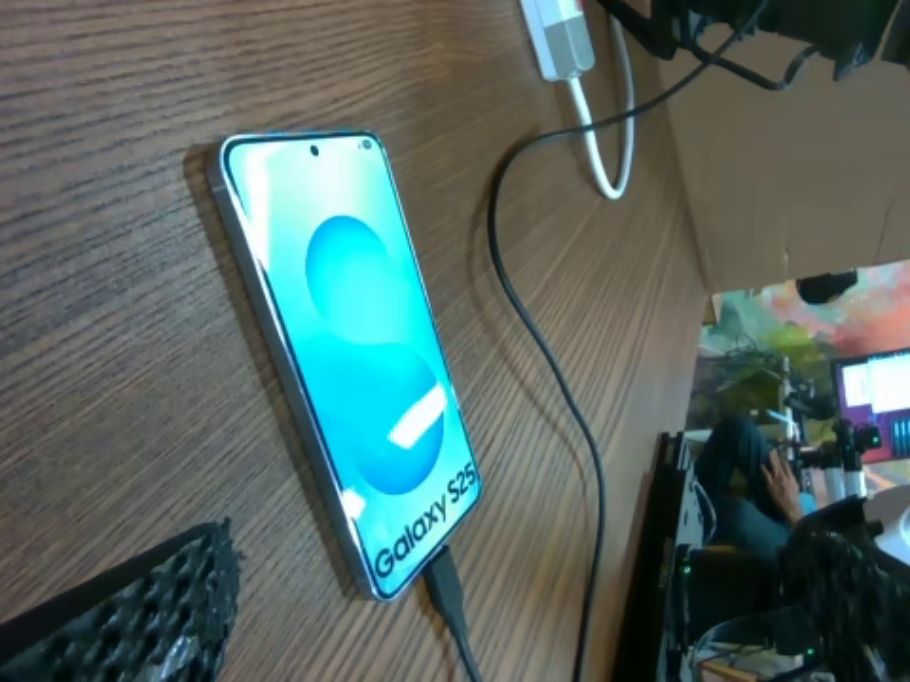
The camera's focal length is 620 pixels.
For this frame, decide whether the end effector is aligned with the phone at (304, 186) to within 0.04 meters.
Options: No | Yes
No
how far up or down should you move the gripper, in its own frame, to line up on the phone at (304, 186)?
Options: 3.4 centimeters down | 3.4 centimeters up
3.4 centimeters up
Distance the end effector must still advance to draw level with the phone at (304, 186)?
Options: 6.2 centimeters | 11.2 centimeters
11.2 centimeters
